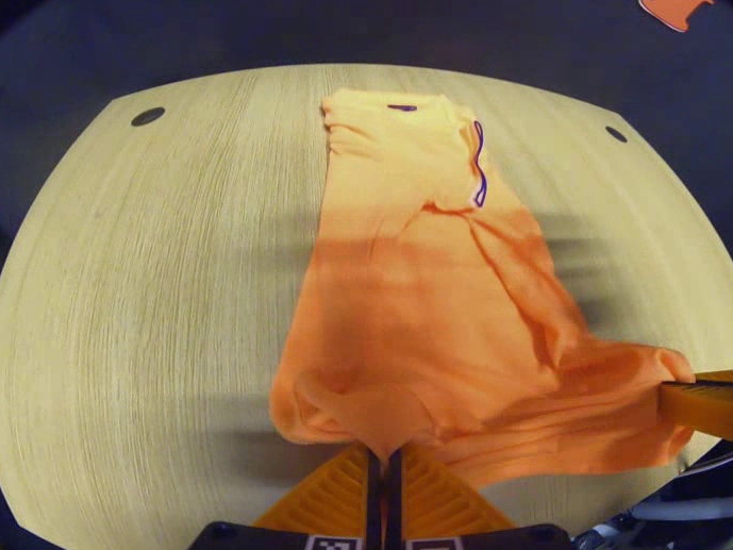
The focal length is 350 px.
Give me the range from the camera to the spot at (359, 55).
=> Maybe 50.2 centimetres.
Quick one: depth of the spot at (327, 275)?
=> Somewhere near 26.5 centimetres.
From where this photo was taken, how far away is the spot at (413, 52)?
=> It's roughly 50.0 centimetres from the lens.
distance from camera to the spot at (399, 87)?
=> The spot at (399, 87) sits about 47.8 centimetres away.
